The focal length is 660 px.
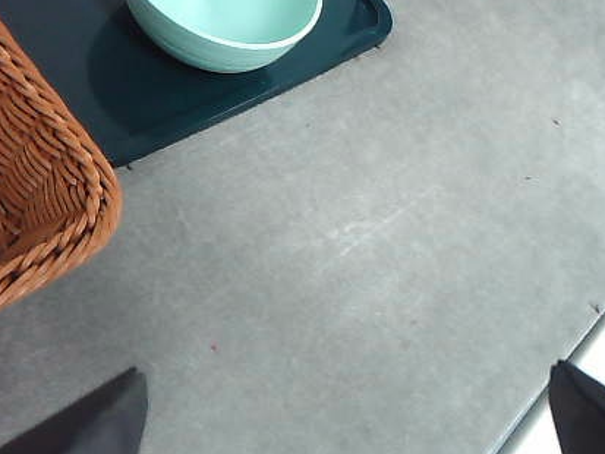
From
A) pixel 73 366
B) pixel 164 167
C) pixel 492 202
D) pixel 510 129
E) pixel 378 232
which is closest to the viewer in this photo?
pixel 73 366

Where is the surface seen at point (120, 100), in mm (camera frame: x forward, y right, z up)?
(386, -102, 72)

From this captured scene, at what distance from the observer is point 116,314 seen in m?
0.34

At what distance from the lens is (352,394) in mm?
367

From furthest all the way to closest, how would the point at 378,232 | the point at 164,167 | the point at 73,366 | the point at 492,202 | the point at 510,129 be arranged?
the point at 510,129 → the point at 492,202 → the point at 378,232 → the point at 164,167 → the point at 73,366

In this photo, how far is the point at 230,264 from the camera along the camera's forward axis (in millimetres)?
373

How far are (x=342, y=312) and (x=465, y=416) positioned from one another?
96 millimetres

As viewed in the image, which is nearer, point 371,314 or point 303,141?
point 371,314

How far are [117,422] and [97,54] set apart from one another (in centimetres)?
32.4

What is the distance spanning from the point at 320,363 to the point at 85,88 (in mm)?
201

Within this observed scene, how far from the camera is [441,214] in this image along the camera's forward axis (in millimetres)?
446

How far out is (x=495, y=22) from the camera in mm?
556

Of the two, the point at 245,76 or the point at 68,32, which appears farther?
the point at 245,76

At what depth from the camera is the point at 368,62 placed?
1.574 ft

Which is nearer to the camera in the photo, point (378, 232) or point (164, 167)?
point (164, 167)

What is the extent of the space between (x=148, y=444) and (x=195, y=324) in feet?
0.20

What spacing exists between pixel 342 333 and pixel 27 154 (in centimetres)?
18.7

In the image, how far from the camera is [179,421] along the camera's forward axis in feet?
1.08

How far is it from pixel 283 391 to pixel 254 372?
19 mm

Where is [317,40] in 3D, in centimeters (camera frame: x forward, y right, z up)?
(46.5, 1.0, 13.1)

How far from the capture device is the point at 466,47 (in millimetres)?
528

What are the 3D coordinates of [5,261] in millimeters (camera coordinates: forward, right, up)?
(276, -118, -14)

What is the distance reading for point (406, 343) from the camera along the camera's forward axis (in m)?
0.39
